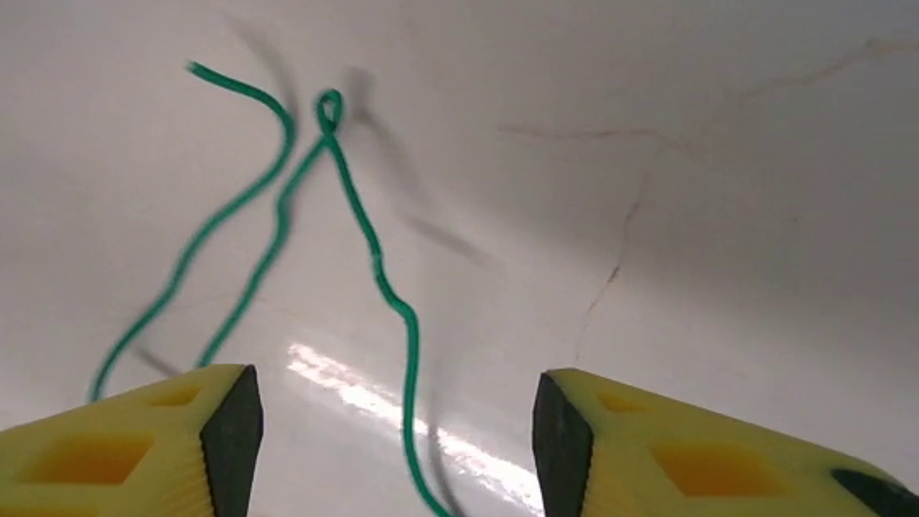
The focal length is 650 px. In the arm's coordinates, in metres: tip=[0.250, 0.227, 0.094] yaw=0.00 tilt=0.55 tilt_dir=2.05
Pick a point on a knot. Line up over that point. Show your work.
Knot: pixel (331, 101)
Spot straight below the gripper: (478, 302)
Offset right in the image ≈ -0.040 m
Offset up in the image ≈ 0.053 m
Image right, in the arm's axes = (cos(yaw), sin(yaw)) = (cos(0.00), sin(0.00)) = (1.000, 0.000)
Image up, in the arm's axes = (-sin(yaw), cos(yaw)) = (0.000, 1.000)
Move = offset right × image right + offset up × image up = -0.040 × (1.000, 0.000) + 0.053 × (0.000, 1.000) = (-0.040, 0.053) m
New position = tip + move = (0.250, 0.227) + (-0.040, 0.053) = (0.210, 0.280) m
Distance to move = √((-0.040)² + 0.053²) = 0.066 m
Lined up before moving (within 0.02 m)? 0.066 ≥ 0.02, so no
